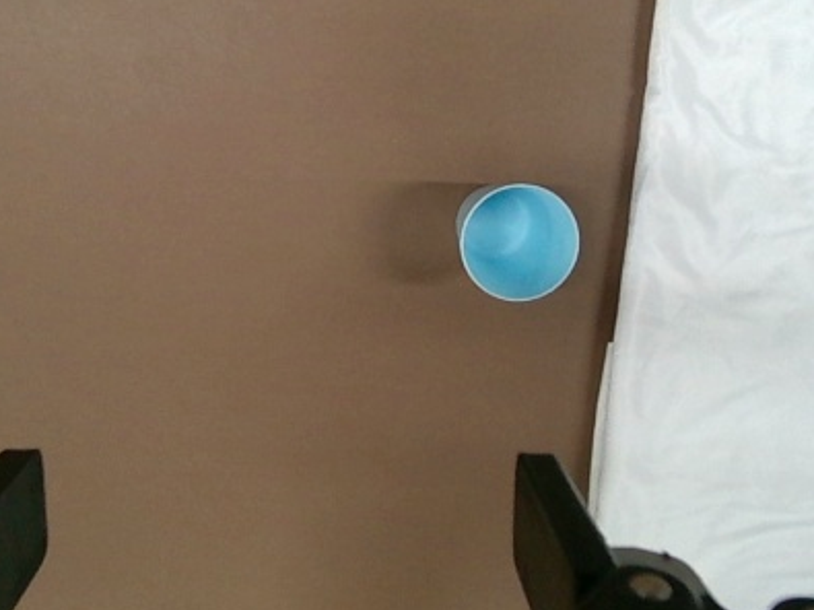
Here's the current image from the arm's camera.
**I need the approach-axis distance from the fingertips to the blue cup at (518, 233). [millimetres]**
411 millimetres

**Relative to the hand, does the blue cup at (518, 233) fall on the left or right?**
Right

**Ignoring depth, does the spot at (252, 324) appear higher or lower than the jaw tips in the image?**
Higher

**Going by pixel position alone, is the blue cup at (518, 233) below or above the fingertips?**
Above

